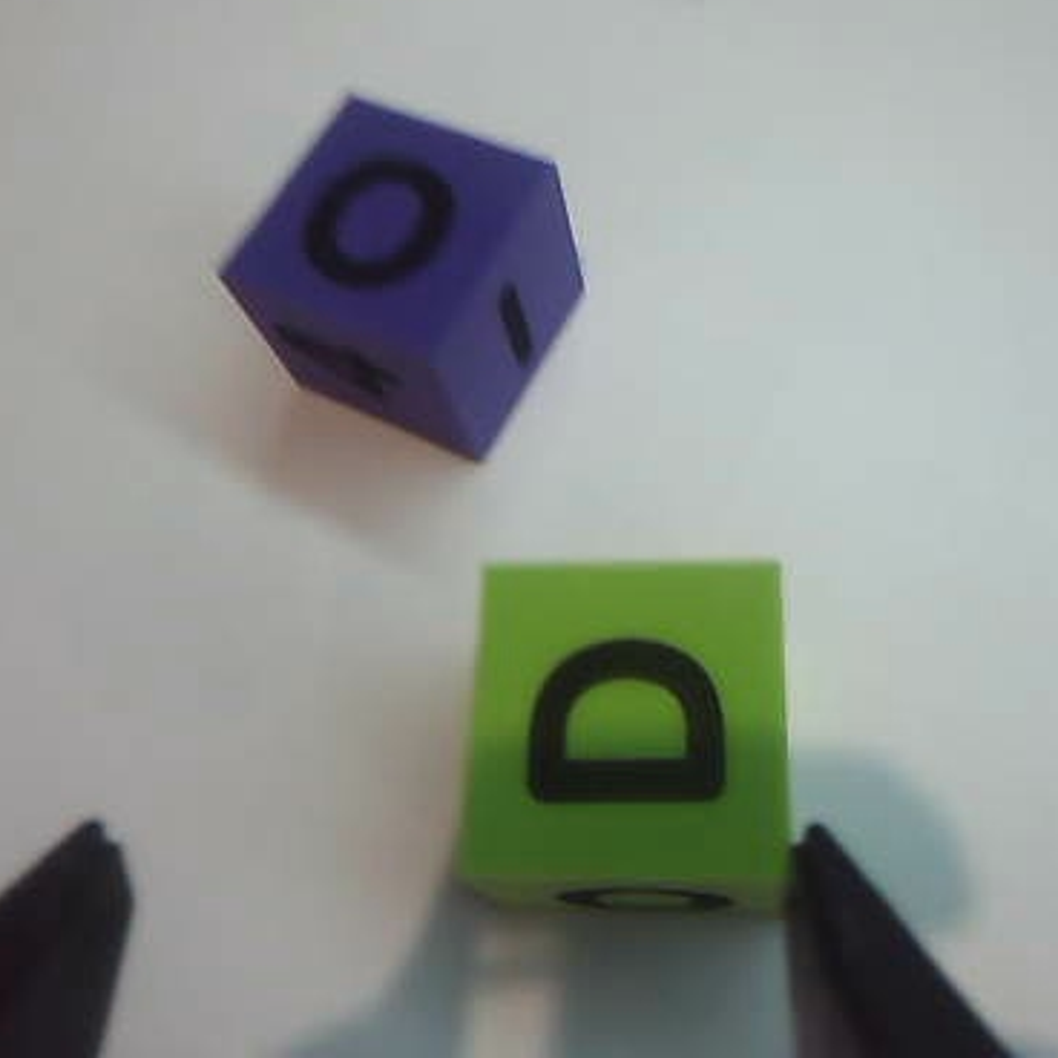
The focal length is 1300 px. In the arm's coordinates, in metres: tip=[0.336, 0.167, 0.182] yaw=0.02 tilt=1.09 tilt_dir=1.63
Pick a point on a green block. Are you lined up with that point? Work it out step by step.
Green block: pixel (628, 777)
Spot straight below the gripper: (613, 1037)
Error right in the picture ~ 0.006 m
Error up in the picture ~ 0.033 m
Picture right, in the arm's axes = (cos(yaw), sin(yaw)) = (cos(0.02), sin(0.02)) = (1.000, 0.020)
Picture up, in the arm's axes = (-sin(yaw), cos(yaw)) = (-0.020, 1.000)
Move = error right * picture right + error up * picture up = 0.006 * (1.000, 0.020) + 0.033 * (-0.020, 1.000) = (0.005, 0.033) m
Goal = tip + move = (0.336, 0.167) + (0.005, 0.033) = (0.341, 0.200) m
Distance to move = sqrt(0.005**2 + 0.033**2) = 0.033 m
Lined up (within 0.02 m)? 0.033 >= 0.02, so no
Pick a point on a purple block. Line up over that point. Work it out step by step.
Purple block: pixel (409, 268)
Spot straight below the gripper: (613, 1037)
Error right in the picture ~ -0.037 m
Error up in the picture ~ 0.131 m
Picture right, in the arm's axes = (cos(yaw), sin(yaw)) = (cos(0.02), sin(0.02)) = (1.000, 0.020)
Picture up, in the arm's axes = (-sin(yaw), cos(yaw)) = (-0.020, 1.000)
Move = error right * picture right + error up * picture up = -0.037 * (1.000, 0.020) + 0.131 * (-0.020, 1.000) = (-0.040, 0.130) m
Goal = tip + move = (0.336, 0.167) + (-0.040, 0.130) = (0.296, 0.297) m
Distance to move = sqrt((-0.040)**2 + 0.130**2) = 0.136 m
Lined up to begin with (within 0.02 m)? 0.136 >= 0.02, so no
